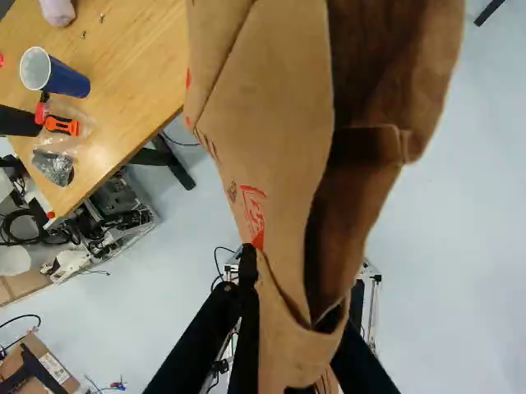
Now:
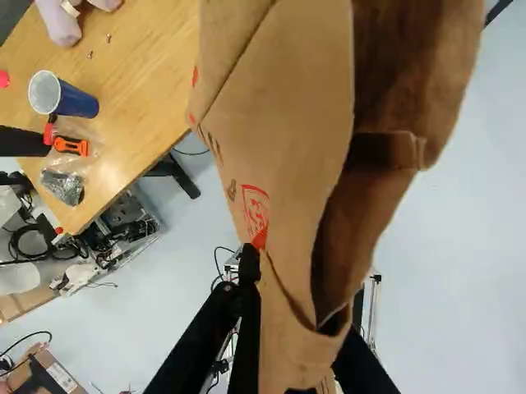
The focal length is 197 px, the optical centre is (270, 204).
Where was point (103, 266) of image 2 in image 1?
[95, 253]
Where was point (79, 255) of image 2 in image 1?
[71, 241]
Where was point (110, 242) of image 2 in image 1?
[102, 229]
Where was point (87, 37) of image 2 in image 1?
[81, 17]
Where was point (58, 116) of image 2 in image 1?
[50, 96]
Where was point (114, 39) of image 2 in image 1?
[107, 19]
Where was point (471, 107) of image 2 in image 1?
[467, 102]
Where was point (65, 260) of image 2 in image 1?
[56, 246]
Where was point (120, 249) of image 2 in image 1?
[112, 237]
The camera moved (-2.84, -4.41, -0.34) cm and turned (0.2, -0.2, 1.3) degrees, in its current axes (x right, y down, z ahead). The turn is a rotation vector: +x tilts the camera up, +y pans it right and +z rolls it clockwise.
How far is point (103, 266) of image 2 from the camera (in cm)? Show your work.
Match in image 1: (95, 253)
Lens distortion: small
With the camera's turn undone = (95, 253) rotated by (-0.2, 0.2, -1.3) degrees = (97, 258)
Disparity in y = 258 - 266 = -8 px, too small to triangulate
Depth by eye ≈ 99.3 cm
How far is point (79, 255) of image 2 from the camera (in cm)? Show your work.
Match in image 1: (71, 241)
Lens distortion: small
With the camera's turn undone = (71, 241) rotated by (-0.2, 0.2, -1.3) degrees = (73, 246)
Disparity in y = 246 - 255 = -9 px, too small to triangulate
Depth by eye ≈ 93.6 cm
